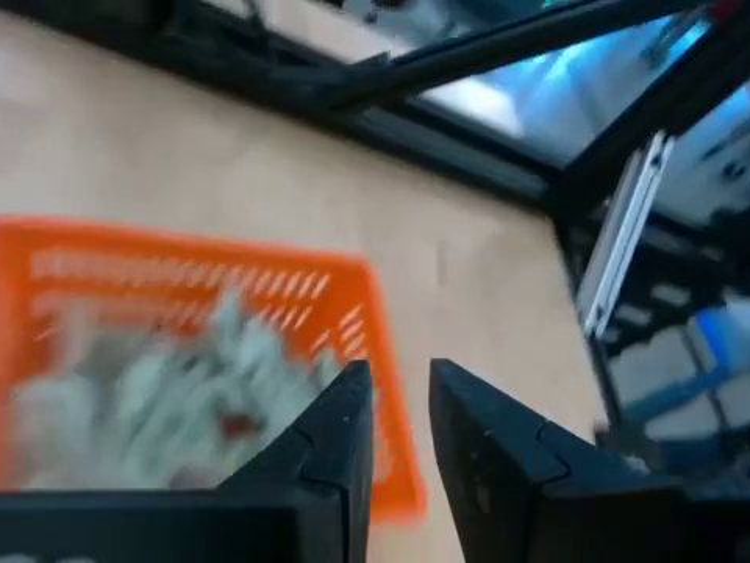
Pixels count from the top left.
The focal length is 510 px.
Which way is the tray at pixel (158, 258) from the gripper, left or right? Should be left.
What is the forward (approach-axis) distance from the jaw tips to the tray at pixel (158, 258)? 9.3 centimetres in the pointing direction.
